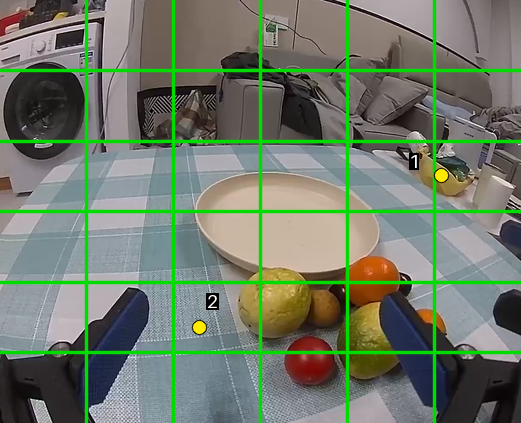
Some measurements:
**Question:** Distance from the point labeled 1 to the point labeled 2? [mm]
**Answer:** Roughly 747 millimeters.

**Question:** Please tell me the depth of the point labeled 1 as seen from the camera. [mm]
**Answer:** Roughly 655 millimeters.

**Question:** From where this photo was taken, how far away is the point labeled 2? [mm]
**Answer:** Roughly 186 millimeters.

